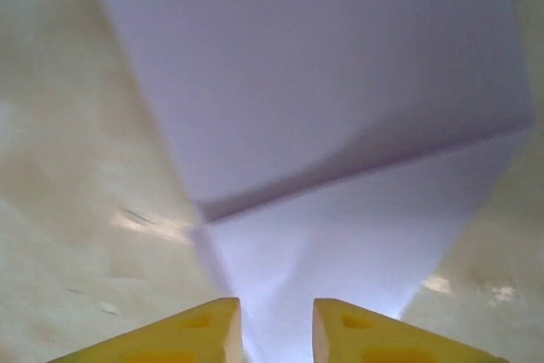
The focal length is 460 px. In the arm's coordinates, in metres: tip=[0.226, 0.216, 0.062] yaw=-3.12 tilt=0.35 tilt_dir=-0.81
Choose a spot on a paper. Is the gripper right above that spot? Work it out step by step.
Paper: pixel (311, 63)
Going straight down, the gripper lands at: (314, 236)
Gap right in the picture ≈ -0.002 m
Gap up in the picture ≈ 0.052 m
Picture right, in the arm's axes = (cos(yaw), sin(yaw)) = (cos(-3.12), sin(-3.12)) = (-1.000, -0.022)
Picture up, in the arm's axes = (-sin(yaw), cos(yaw)) = (0.022, -1.000)
Move = gap right × picture right + gap up × picture up = -0.002 × (-1.000, -0.022) + 0.052 × (0.022, -1.000) = (0.003, -0.052) m
Target = tip + move = (0.226, 0.216) + (0.003, -0.052) = (0.229, 0.164) m
Distance to move = √(0.003² + (-0.052)²) = 0.052 m
Lined up (within 0.02 m)? 0.052 ≥ 0.02, so no
